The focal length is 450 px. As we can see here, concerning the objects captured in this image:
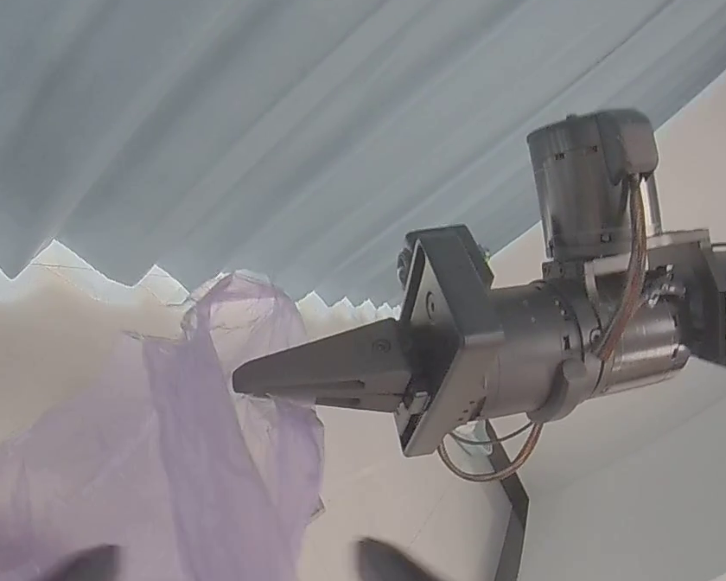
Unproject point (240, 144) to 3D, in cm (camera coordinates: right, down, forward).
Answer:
(-15.8, -20.0, 58.1)

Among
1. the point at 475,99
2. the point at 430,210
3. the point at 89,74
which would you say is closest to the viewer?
the point at 89,74

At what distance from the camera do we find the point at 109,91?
39.1cm

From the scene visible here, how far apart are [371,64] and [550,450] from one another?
71.79 inches

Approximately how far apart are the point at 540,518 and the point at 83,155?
6.383 ft

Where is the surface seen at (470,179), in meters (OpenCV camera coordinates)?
(0.266, -0.266, 1.106)

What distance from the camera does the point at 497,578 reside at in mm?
1370

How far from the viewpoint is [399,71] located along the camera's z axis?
0.653 m

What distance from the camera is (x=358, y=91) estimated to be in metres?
0.636

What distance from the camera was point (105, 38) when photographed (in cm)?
35.8

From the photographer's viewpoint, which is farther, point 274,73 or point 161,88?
point 274,73

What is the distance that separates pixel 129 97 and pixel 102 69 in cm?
4.0

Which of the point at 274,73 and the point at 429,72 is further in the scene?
the point at 429,72

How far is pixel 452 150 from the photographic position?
948mm

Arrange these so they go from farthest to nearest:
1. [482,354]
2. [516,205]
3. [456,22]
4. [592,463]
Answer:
[592,463]
[516,205]
[456,22]
[482,354]

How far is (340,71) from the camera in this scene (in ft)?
1.818

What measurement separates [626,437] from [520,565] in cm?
74.0

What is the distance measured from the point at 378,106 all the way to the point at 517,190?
0.784 m

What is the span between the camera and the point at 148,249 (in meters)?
0.656

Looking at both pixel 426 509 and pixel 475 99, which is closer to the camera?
pixel 475 99

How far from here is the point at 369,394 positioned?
0.630ft

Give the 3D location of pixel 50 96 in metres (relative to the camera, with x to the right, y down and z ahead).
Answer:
(-0.314, -0.216, 0.377)

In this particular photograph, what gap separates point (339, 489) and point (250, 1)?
0.909 meters
